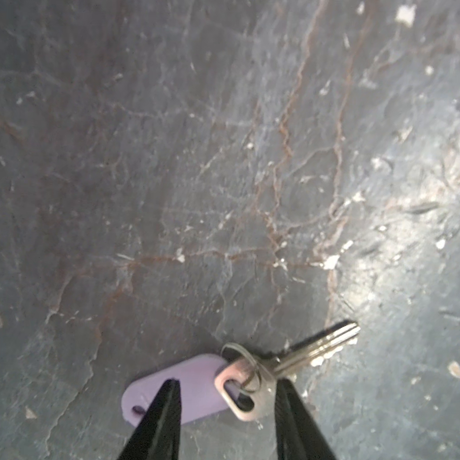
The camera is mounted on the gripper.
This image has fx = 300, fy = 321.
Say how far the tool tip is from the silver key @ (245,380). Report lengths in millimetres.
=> 17 millimetres.
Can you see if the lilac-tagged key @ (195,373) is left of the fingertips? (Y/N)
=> Y.
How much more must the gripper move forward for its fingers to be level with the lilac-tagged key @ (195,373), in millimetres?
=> 15 millimetres.
